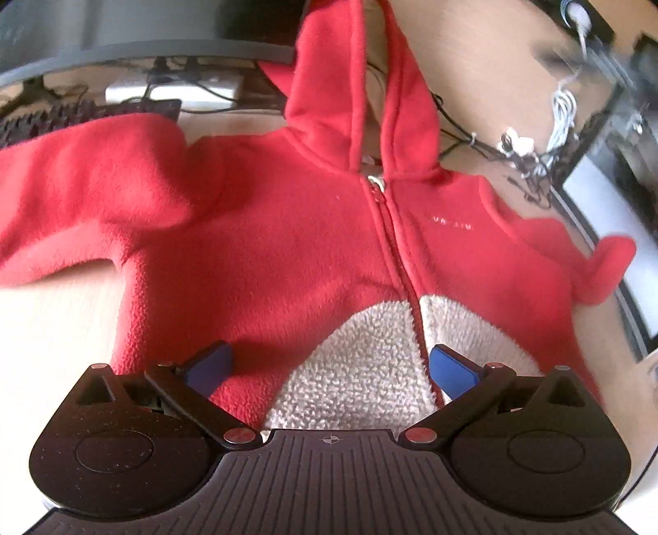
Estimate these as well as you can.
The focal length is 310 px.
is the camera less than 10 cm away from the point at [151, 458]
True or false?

True.

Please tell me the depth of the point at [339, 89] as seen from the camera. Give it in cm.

Roughly 24.6 cm.

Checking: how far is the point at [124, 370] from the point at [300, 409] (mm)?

Roughly 85 mm.

